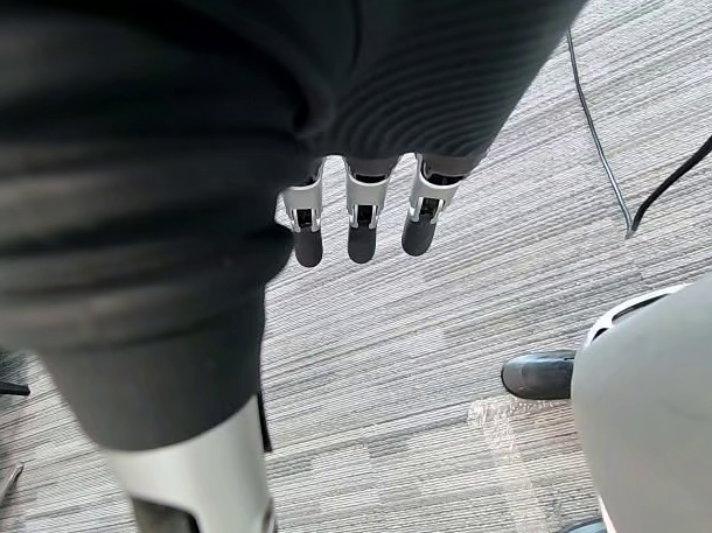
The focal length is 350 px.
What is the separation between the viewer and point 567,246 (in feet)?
1.751

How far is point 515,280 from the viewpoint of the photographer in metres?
0.550

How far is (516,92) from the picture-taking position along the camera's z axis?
7.1 centimetres

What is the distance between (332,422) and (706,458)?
56.9 centimetres

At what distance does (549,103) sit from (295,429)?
0.702 metres

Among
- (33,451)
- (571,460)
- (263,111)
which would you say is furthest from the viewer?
(33,451)

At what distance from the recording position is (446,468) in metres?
0.536

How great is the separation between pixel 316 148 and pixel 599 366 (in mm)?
159

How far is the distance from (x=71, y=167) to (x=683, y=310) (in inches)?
9.37

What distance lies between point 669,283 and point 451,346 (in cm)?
29.6

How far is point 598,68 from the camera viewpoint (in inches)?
22.24

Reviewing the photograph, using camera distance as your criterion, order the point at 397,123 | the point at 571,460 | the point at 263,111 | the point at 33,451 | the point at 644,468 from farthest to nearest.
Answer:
the point at 33,451 > the point at 571,460 > the point at 644,468 > the point at 397,123 > the point at 263,111

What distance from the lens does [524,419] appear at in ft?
1.681

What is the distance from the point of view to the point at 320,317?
66.1cm

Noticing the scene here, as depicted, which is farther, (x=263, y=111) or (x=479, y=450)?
(x=479, y=450)

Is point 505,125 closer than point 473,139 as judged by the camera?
No

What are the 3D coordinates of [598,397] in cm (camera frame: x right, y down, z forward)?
(10.1, 5.5, 15.0)

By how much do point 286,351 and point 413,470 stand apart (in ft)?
0.986

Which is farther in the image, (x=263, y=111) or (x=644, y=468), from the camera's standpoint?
(x=644, y=468)

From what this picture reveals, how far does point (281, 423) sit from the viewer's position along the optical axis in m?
0.648

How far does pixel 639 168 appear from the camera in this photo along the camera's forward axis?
520 mm

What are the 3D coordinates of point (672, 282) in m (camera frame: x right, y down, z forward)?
(0.419, 0.022, 0.481)

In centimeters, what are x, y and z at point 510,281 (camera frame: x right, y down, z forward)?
(23.7, 2.4, 55.2)
